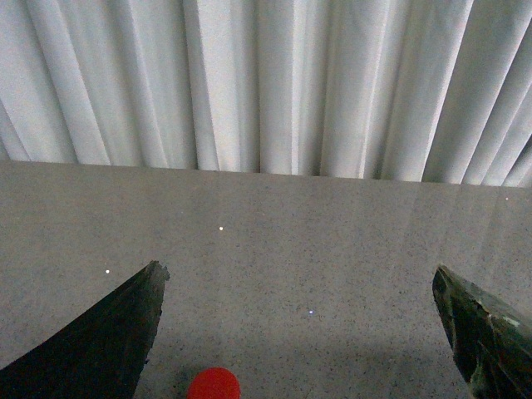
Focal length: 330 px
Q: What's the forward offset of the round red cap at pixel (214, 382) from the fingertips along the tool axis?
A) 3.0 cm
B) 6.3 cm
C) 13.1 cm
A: B
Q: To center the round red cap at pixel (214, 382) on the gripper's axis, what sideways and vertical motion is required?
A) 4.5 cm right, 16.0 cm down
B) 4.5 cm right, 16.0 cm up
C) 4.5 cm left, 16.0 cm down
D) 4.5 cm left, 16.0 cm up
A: C
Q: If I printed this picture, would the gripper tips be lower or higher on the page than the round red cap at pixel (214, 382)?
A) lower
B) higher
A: B
